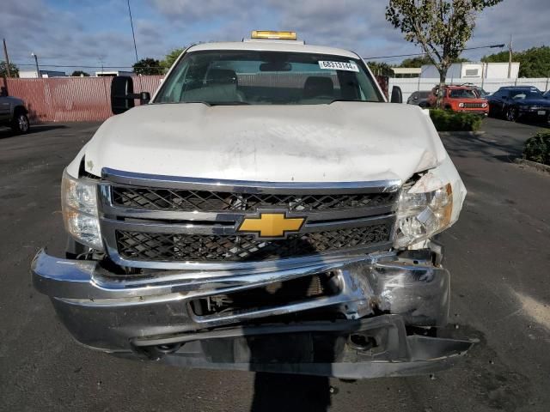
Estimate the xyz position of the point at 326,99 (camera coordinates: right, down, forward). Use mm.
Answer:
(425, -888, 3705)

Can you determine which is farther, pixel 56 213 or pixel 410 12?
pixel 410 12

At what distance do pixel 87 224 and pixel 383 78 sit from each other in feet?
60.9

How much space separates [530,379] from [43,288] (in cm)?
276

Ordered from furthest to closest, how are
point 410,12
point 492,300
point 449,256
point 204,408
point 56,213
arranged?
point 410,12
point 56,213
point 449,256
point 492,300
point 204,408

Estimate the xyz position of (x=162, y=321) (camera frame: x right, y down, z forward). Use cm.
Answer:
(-50, 52, 201)

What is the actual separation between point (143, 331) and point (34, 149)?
40.3ft

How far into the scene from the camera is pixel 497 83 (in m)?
37.0

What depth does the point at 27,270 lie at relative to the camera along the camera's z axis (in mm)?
4145

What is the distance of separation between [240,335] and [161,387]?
0.95 m

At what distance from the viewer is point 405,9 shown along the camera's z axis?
1573 centimetres

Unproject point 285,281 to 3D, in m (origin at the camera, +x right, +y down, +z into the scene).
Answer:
(0.05, 0.38, 2.22)

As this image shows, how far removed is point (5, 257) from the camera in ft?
14.6

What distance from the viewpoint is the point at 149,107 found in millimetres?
2895

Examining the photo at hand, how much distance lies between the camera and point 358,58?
4.25 meters

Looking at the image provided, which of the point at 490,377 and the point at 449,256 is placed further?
the point at 449,256

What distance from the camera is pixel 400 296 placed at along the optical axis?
2125mm

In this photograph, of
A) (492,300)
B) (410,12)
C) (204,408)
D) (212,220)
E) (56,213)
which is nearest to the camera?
(212,220)

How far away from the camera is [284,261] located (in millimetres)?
2068

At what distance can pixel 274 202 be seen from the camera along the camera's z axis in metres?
2.06

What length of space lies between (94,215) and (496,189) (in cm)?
709

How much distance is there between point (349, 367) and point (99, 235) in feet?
4.52

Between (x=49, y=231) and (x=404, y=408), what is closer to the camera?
(x=404, y=408)
